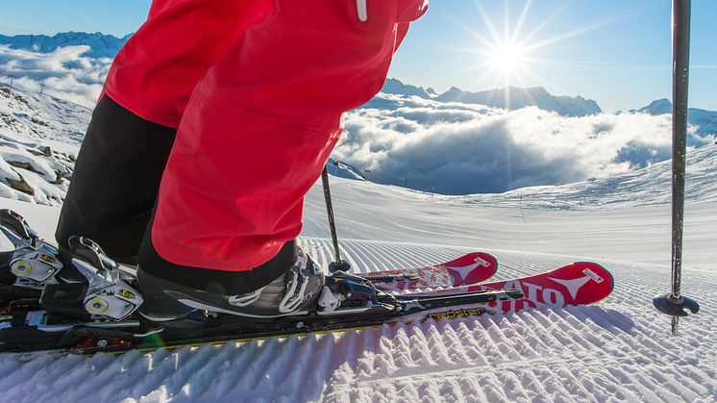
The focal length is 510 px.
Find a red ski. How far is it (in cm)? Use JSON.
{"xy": [548, 287], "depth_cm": 104.9}
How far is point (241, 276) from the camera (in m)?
0.71
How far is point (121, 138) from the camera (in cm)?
78.5
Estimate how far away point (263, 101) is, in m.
0.61
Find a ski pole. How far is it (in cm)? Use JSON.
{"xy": [333, 225], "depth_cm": 148.6}
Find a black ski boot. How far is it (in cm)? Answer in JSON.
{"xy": [241, 305], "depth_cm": 75.4}
